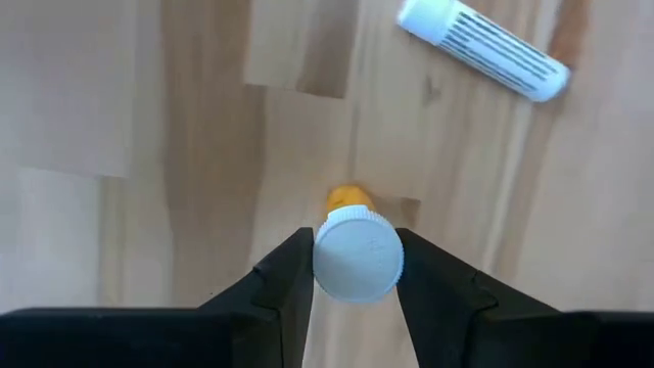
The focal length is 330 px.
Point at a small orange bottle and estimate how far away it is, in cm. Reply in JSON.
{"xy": [356, 255], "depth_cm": 8.7}
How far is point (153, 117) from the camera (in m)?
0.142
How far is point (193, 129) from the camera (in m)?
0.144
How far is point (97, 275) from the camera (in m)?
0.154
